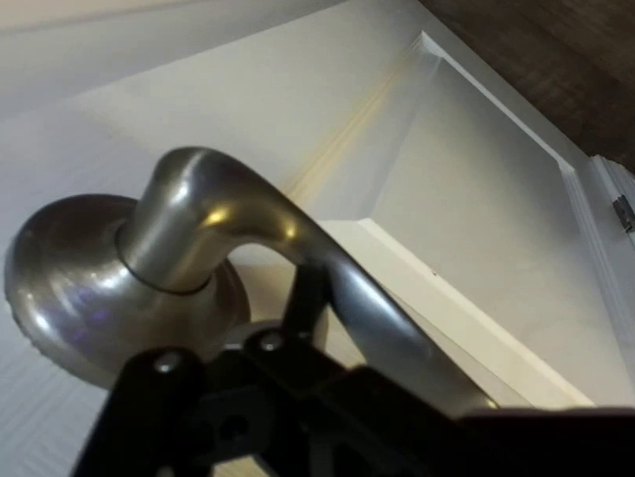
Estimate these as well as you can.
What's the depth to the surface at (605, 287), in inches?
20.8 in.
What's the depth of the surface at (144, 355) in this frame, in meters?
0.112 m.
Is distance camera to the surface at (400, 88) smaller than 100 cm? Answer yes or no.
Yes.
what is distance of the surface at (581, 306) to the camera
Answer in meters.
0.457 m.
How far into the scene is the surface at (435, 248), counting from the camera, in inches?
14.7 in.
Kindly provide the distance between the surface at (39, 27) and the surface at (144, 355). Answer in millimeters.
276 mm.
